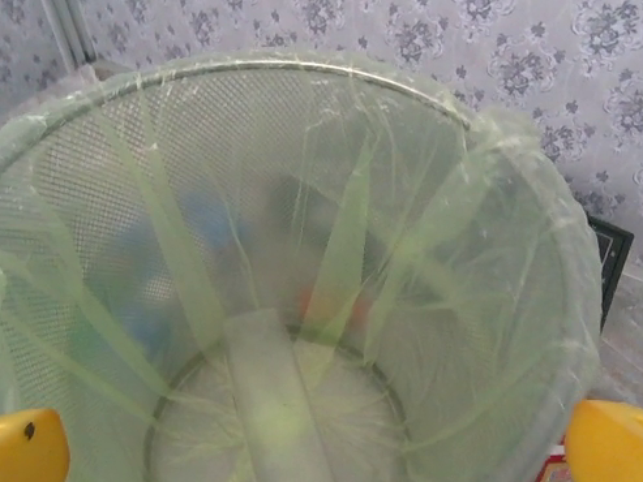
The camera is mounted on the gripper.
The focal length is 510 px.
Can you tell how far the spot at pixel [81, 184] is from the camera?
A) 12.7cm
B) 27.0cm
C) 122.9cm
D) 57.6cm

B

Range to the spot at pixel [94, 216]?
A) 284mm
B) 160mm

A

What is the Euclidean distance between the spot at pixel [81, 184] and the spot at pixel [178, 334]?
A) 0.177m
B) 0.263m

A

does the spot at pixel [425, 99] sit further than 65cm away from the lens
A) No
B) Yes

A

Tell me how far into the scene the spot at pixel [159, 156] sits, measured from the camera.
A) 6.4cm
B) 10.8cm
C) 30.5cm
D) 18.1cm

C

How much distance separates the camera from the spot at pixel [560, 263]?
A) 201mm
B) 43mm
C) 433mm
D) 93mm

A

